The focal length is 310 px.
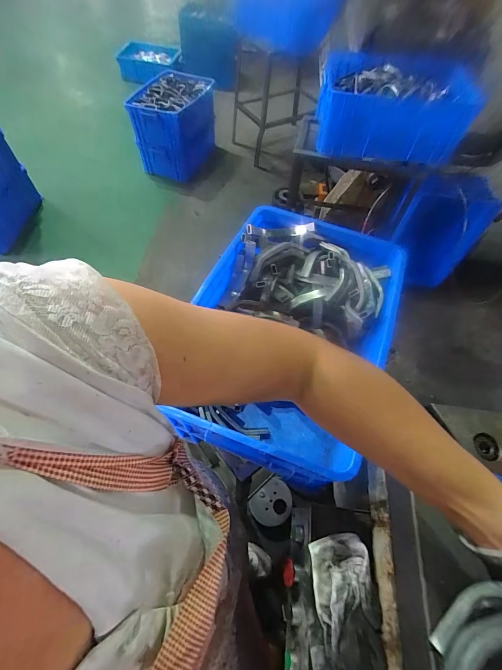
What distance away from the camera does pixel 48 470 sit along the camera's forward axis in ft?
0.483

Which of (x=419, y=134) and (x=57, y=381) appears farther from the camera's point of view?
(x=419, y=134)

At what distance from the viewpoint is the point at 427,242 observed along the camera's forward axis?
152.3 cm

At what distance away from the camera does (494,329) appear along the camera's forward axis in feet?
5.165

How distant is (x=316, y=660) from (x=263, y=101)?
2.718 meters

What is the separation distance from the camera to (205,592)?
0.683ft

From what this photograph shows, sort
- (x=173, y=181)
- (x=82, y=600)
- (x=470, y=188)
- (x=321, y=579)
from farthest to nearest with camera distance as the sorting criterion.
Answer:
(x=173, y=181) → (x=470, y=188) → (x=321, y=579) → (x=82, y=600)

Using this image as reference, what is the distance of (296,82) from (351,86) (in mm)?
1151

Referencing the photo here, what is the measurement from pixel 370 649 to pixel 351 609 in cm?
4.1

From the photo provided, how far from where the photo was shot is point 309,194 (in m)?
1.973

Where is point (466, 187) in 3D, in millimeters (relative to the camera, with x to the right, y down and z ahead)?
(876, -599, 1265)

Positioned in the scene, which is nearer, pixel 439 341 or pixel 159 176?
pixel 439 341

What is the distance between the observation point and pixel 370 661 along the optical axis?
0.379 m

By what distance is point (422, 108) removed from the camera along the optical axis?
3.468 feet

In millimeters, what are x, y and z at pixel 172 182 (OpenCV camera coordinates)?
(-496, -968, 1974)

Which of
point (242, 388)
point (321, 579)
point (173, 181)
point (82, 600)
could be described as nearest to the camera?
point (82, 600)

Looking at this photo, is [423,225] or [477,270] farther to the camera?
[477,270]

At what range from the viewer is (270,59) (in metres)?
1.934

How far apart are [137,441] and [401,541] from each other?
375 mm

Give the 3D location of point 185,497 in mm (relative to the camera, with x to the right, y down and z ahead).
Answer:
(-53, 130, 249)

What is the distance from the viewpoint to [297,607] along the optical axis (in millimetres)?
473

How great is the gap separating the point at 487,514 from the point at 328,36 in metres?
1.961

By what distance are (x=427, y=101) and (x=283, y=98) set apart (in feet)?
5.171
